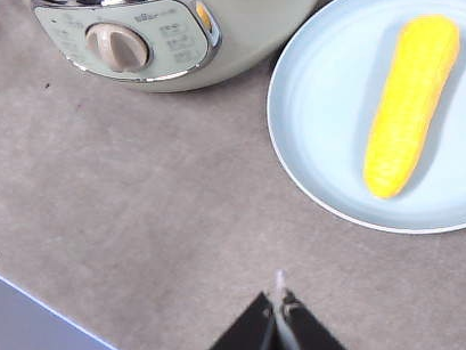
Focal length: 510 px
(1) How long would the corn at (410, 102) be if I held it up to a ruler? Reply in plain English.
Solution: Along its longest axis, the corn at (410, 102) measures 13.1 centimetres.
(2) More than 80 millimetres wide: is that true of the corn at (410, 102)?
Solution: No
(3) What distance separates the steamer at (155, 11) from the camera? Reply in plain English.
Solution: The steamer at (155, 11) is at a depth of 31.3 centimetres.
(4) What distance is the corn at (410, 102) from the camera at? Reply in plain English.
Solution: Seen from the camera, the corn at (410, 102) lies at a depth of 33.0 centimetres.
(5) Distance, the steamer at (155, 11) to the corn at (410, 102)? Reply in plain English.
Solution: Straight-line distance, the steamer at (155, 11) to the corn at (410, 102): 16.8 centimetres.
